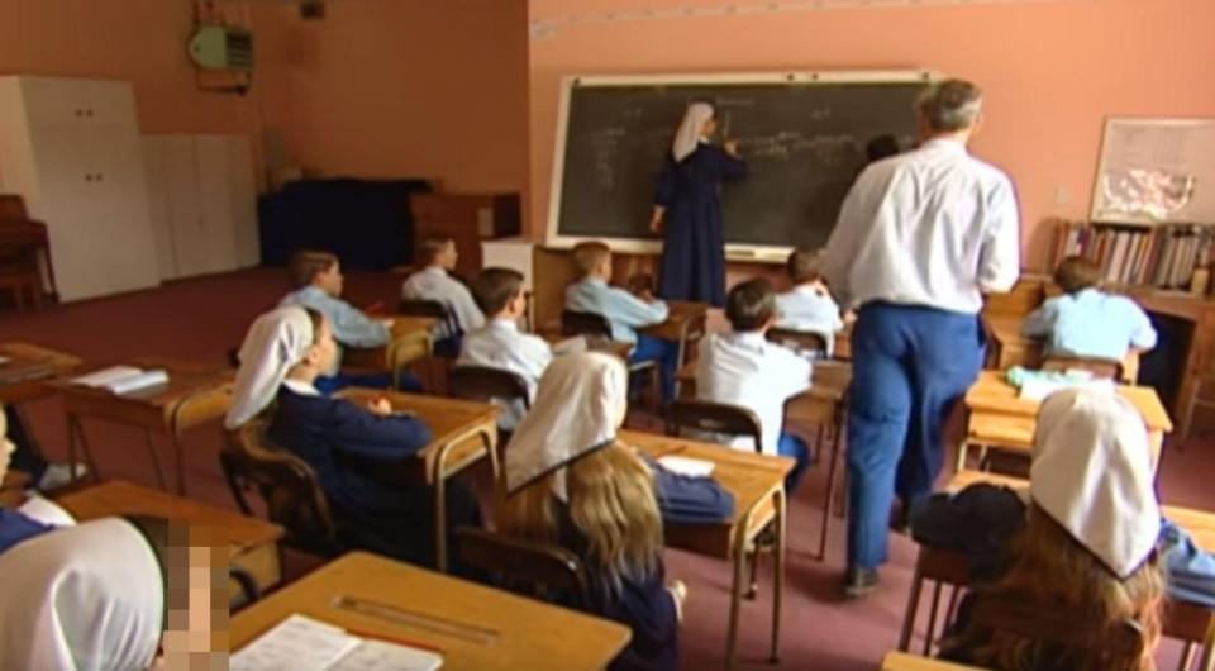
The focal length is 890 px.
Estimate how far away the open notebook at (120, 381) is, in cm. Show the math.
Endpoints: (72, 379), (169, 379)
True size ≈ 36.0 cm
Size in the image = 169 - 72 = 97 px
Depth = focal length * true size / size in the image = 890 * 36.0 / 97 = 330.3 cm
